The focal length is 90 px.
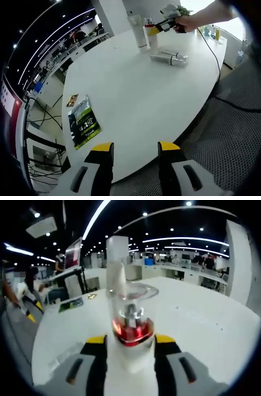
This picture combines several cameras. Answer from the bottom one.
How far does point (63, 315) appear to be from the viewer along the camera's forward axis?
11.82 inches

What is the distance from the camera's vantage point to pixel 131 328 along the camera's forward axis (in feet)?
0.25

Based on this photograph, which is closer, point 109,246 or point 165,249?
point 109,246

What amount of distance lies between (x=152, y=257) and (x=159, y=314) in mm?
5299

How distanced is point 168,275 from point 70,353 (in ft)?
9.80

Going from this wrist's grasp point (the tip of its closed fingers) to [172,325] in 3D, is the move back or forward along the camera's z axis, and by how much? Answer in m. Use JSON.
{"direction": "forward", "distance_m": 0.107}

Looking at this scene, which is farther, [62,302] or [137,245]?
[137,245]

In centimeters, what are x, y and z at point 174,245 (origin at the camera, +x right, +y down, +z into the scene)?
(307.1, -370.1, 465.9)

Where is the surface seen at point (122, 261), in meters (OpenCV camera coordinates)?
(-0.413, -1.818, 4.062)

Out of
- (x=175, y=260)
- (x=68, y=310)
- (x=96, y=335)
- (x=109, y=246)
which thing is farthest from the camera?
(x=175, y=260)

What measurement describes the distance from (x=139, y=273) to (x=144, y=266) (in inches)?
38.22

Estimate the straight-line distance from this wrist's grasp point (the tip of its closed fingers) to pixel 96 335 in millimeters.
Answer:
151

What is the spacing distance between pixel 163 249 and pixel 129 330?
253.48 inches

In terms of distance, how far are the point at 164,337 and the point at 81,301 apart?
45.2cm

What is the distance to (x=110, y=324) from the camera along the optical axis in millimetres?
262

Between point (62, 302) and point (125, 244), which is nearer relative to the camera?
point (62, 302)

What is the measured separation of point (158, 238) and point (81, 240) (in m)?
5.54

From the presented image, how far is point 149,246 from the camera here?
502.2 cm

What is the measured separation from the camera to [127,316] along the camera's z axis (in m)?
0.07

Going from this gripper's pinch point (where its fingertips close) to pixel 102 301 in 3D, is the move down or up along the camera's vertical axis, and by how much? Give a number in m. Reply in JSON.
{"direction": "up", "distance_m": 0.034}

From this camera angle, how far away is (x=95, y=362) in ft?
0.17

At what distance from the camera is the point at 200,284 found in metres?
1.76

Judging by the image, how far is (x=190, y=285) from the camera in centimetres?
62.3

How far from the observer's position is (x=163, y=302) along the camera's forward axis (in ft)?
1.25

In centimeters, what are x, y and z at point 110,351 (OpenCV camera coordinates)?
(-4.7, 12.9, 17.0)

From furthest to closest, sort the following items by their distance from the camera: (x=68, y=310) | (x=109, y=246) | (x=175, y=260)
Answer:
(x=175, y=260) > (x=109, y=246) > (x=68, y=310)

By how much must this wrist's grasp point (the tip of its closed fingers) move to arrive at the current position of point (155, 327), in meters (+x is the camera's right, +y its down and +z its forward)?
(0.064, 0.036, 0.113)
